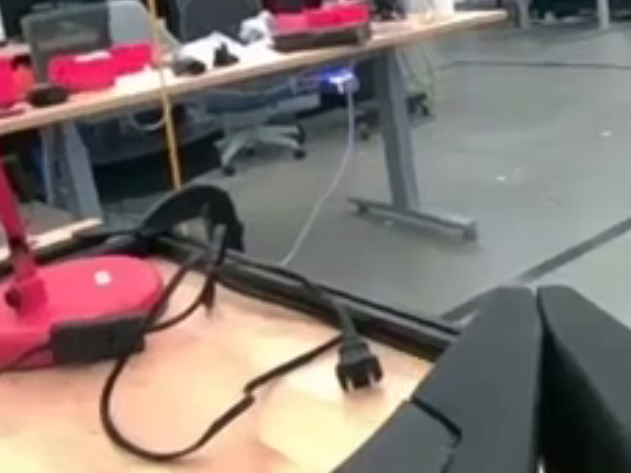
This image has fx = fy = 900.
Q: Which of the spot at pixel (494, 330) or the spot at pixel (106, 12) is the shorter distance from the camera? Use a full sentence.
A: Checking the spot at pixel (494, 330) against the spot at pixel (106, 12), the one with less depth is the spot at pixel (494, 330).
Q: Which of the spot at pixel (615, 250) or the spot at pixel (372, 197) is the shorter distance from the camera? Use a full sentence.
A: Checking the spot at pixel (615, 250) against the spot at pixel (372, 197), the one with less depth is the spot at pixel (615, 250).
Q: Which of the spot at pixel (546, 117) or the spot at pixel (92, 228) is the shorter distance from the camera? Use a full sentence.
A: Checking the spot at pixel (546, 117) against the spot at pixel (92, 228), the one with less depth is the spot at pixel (92, 228).
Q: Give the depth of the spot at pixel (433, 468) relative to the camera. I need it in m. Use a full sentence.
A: The distance between the camera and the spot at pixel (433, 468) comes out to 0.06 m.
